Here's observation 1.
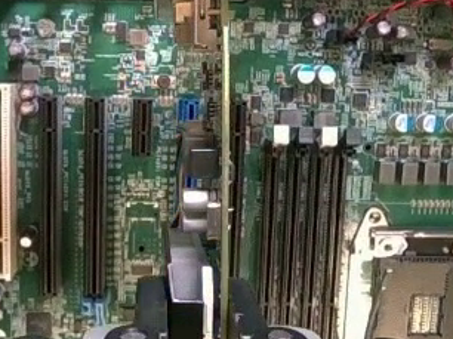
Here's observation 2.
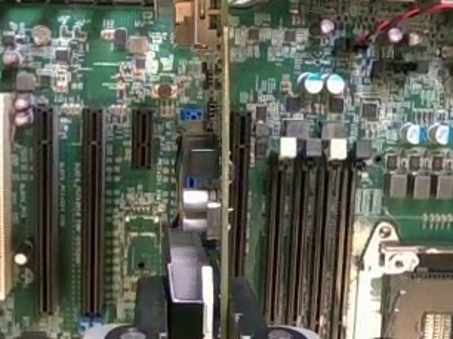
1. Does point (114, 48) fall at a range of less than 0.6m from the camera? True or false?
true
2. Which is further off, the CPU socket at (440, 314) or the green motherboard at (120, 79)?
the CPU socket
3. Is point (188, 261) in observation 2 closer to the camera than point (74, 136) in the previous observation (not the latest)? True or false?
true
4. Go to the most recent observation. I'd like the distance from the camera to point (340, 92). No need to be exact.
0.25m
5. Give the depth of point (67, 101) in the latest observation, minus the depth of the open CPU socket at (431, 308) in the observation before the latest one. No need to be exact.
-0.05m
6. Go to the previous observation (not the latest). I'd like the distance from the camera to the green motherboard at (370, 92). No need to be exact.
0.27m
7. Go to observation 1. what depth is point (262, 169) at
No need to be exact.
0.27m
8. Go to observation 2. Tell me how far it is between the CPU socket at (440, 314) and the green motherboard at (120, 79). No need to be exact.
0.18m
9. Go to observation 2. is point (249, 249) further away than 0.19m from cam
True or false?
true
